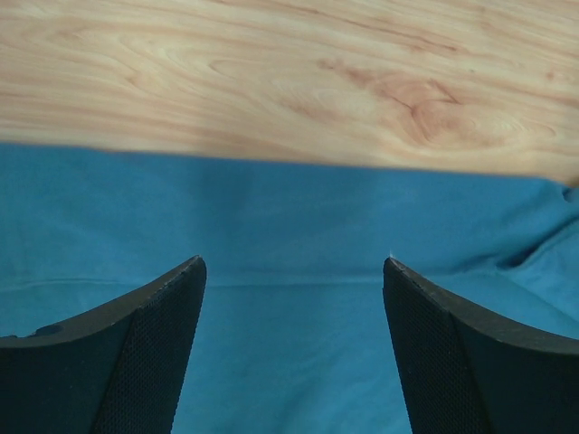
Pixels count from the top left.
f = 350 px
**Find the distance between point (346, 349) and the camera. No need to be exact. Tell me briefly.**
Estimated at 12 inches.

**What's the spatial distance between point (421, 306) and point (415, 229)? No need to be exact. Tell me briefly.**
Straight line: 8 inches.

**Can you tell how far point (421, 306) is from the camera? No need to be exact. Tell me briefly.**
Somewhere near 4 inches.

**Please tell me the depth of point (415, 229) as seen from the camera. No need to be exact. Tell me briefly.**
Around 12 inches.

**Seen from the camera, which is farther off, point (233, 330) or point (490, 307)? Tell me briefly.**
I think point (490, 307).

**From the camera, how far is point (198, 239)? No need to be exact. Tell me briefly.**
Estimated at 11 inches.

